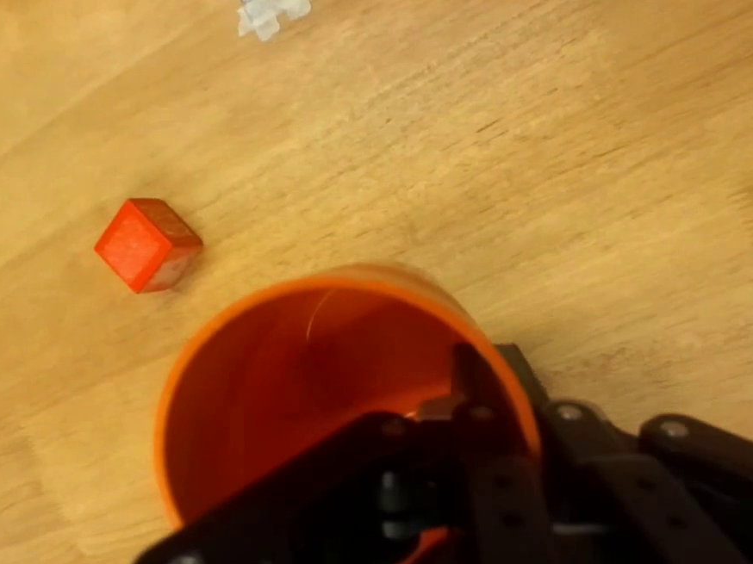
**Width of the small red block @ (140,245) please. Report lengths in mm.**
Roughly 47mm.

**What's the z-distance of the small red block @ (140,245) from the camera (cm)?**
Roughly 32.7cm from the viewpoint.

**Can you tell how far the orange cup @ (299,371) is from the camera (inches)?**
It's about 7.8in away.

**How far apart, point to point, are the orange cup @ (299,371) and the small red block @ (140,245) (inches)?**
About 6.7in.

